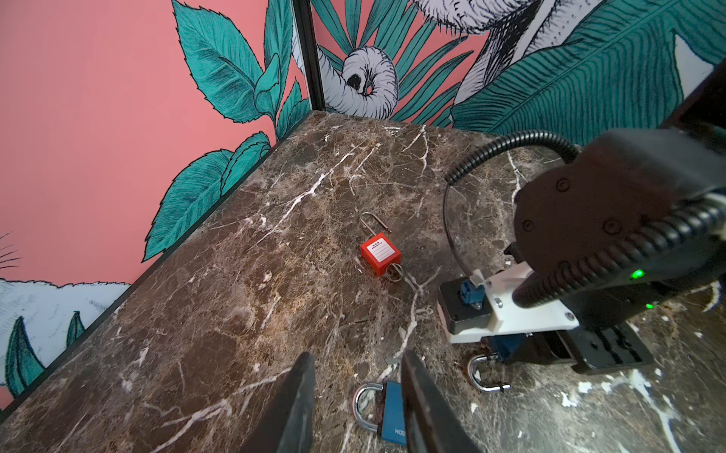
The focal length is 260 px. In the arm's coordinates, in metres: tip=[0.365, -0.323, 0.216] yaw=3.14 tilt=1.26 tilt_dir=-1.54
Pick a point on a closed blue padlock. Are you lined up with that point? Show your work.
Closed blue padlock: at (392, 408)
Going straight down, the gripper lands at: (374, 442)
Offset right in the picture ≈ 0.018 m
Offset up in the picture ≈ 0.021 m
Picture right, in the arm's axes = (cos(yaw), sin(yaw)) = (cos(3.14), sin(3.14)) = (-1.000, 0.002)
Picture up, in the arm's axes = (-sin(yaw), cos(yaw)) = (-0.002, -1.000)
Move = offset right × picture right + offset up × picture up = 0.018 × (-1.000, 0.002) + 0.021 × (-0.002, -1.000) = (-0.018, -0.021) m
Target = tip + move = (0.365, -0.323) + (-0.018, -0.021) = (0.347, -0.344) m
Distance to move = √((-0.018)² + (-0.021)²) = 0.028 m
Lined up (within 0.02 m)? 0.028 ≥ 0.02, so no
